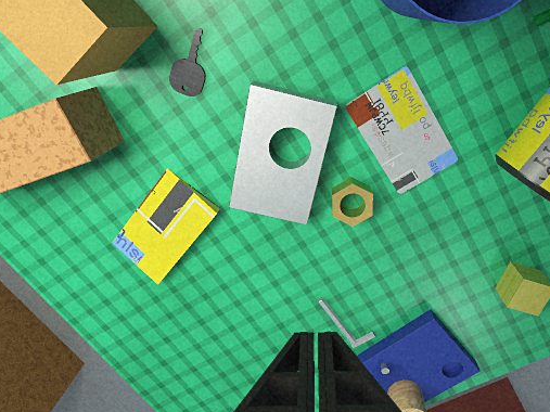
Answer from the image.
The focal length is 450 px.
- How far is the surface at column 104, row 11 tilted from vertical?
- ~0 deg.
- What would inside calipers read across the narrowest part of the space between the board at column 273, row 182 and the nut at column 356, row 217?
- ~0.014m.
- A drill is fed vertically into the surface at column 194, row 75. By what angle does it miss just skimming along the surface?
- ~90 deg.
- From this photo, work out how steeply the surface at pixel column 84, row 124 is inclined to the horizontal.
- ~90 deg.
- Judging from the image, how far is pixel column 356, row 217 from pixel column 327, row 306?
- ~0.097m.
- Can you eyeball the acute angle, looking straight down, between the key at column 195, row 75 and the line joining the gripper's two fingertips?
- ~68 deg.
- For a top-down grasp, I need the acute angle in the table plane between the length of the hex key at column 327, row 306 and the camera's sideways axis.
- ~54 deg.
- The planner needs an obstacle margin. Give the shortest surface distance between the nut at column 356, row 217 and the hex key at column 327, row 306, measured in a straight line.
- ~0.082m.
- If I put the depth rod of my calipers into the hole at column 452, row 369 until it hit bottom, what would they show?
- ~0.007m.
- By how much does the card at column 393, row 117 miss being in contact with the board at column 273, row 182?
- ~0.008m.
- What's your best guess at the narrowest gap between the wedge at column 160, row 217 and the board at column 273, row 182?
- ~0.014m.
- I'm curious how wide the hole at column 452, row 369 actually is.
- ~0.020m.
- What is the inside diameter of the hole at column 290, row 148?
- ~0.032m.
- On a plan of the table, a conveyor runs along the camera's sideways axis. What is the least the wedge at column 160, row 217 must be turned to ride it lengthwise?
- ~52 deg.
